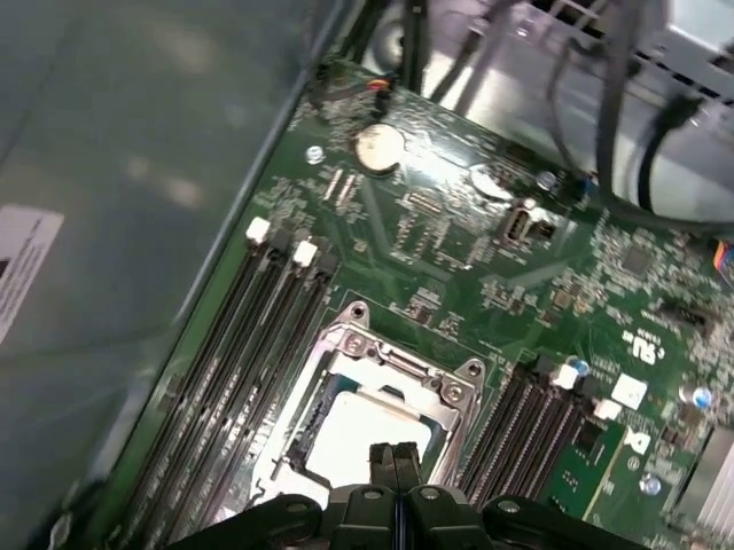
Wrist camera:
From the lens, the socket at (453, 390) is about 191 millimeters away.
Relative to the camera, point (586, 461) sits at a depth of 178 millimeters.
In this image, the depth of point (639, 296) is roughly 201 millimeters.
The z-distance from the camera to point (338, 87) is 197 millimeters.
